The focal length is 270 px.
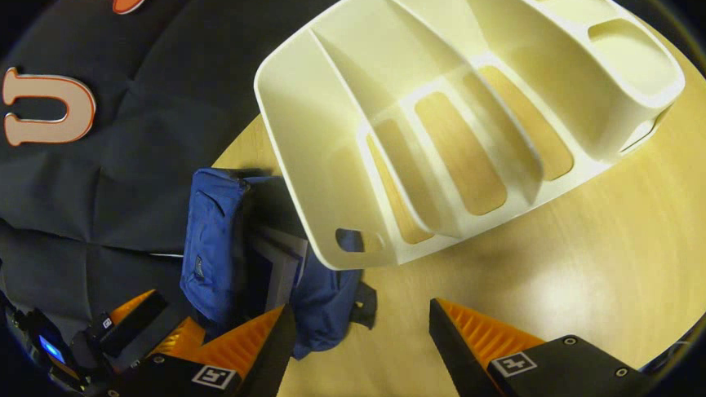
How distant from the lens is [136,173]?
441 mm

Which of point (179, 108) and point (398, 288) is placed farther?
point (179, 108)

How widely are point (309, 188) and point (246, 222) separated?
0.608 ft

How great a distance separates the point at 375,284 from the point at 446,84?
30.6 centimetres

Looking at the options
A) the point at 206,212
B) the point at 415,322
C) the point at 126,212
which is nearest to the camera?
the point at 415,322

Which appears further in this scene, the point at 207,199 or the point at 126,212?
the point at 126,212

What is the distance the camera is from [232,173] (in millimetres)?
391

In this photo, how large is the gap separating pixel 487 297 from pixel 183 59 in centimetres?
57.8

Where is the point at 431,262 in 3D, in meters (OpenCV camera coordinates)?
(0.090, 0.083, 0.285)

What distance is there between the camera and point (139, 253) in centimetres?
58.1

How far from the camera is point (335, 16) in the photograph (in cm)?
18.2

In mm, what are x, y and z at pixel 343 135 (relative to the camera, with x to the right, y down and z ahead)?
(-13, -96, 347)

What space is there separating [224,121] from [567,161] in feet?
2.002

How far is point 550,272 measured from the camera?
0.671 ft

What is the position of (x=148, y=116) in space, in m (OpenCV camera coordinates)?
(-0.402, -0.183, 0.378)

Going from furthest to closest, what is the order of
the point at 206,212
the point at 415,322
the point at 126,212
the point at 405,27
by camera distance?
1. the point at 126,212
2. the point at 206,212
3. the point at 415,322
4. the point at 405,27

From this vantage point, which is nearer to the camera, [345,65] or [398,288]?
[345,65]

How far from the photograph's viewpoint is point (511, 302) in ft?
0.732

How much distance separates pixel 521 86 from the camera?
0.235m

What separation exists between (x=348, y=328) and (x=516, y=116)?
0.374 metres

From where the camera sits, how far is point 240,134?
0.568 meters

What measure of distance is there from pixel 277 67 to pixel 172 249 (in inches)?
28.77

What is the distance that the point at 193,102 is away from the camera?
417mm
